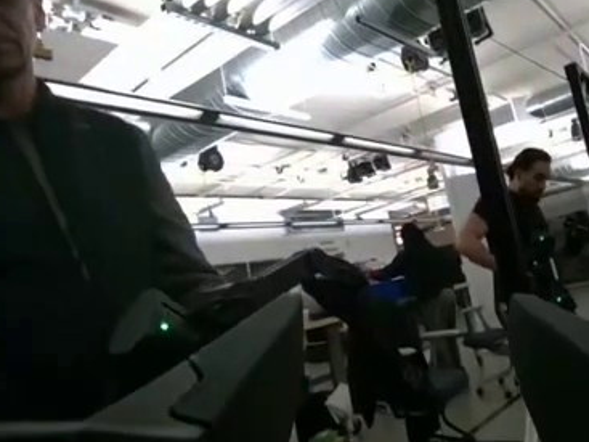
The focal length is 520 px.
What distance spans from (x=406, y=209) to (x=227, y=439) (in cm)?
563.6

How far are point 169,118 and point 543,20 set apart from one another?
280.5 cm

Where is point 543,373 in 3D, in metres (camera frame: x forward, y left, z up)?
(0.085, -0.043, -0.026)

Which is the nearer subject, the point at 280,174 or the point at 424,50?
the point at 424,50

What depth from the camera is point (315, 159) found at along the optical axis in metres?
5.416

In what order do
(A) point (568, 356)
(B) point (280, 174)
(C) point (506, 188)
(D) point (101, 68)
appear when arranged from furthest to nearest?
(B) point (280, 174), (D) point (101, 68), (C) point (506, 188), (A) point (568, 356)

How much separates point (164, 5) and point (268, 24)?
0.610m

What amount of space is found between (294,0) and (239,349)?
2984 mm

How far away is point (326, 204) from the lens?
17.842 ft

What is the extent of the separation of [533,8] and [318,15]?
5.584ft

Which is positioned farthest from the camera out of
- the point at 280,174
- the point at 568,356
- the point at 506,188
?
the point at 280,174

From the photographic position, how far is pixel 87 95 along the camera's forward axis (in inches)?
120.02

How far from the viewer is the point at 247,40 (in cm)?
303.4

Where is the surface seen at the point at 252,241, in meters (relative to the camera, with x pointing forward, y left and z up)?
(5.421, 0.405, -0.214)

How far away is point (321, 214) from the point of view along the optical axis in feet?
18.225

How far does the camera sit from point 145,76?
3.404 meters

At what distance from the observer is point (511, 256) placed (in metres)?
0.764

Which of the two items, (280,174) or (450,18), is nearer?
(450,18)

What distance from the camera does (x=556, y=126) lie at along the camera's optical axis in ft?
15.983

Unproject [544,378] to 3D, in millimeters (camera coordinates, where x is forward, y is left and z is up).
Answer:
(84, -43, -27)

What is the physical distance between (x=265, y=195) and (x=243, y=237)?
482mm

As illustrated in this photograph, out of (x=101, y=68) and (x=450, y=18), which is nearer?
(x=450, y=18)

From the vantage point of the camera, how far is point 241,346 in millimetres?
81
